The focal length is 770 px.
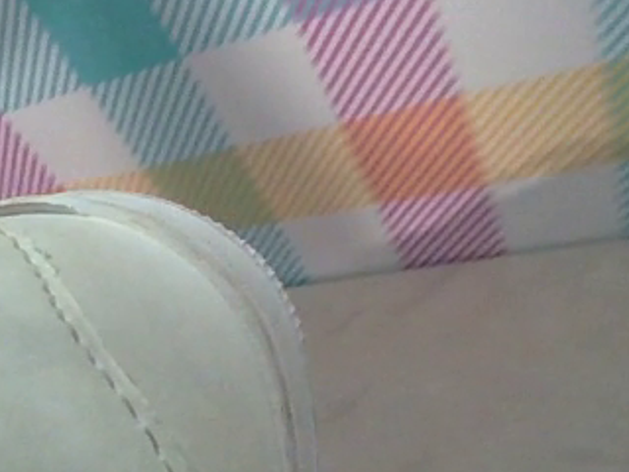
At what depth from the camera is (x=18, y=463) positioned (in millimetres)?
55

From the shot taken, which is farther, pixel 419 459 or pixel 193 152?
pixel 193 152

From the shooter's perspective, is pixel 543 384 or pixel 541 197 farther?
pixel 541 197

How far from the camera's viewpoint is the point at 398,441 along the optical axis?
58.1 cm

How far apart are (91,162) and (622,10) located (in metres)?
0.406

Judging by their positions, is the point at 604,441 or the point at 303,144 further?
the point at 303,144

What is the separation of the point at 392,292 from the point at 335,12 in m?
0.256

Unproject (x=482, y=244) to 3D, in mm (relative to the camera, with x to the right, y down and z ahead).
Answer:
(136, 9, 661)

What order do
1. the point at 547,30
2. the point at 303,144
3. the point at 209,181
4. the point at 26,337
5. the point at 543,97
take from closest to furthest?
the point at 26,337, the point at 547,30, the point at 543,97, the point at 303,144, the point at 209,181

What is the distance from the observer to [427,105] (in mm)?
566

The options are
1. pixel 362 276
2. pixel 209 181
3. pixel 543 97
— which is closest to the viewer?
pixel 543 97

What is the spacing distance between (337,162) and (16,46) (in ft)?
0.845

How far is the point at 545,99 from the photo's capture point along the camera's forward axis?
55.1cm

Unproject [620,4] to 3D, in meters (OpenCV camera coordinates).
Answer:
(0.179, -0.136, 0.497)

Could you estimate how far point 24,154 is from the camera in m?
0.651

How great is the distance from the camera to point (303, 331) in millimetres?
687

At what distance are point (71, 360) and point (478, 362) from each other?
0.562 meters

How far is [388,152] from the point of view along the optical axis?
0.602 meters

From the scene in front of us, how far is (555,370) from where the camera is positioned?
22.71 inches

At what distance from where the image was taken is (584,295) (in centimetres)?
61.1

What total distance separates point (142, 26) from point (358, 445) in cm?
34.7

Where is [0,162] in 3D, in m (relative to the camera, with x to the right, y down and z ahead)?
(-0.277, -0.066, 0.661)
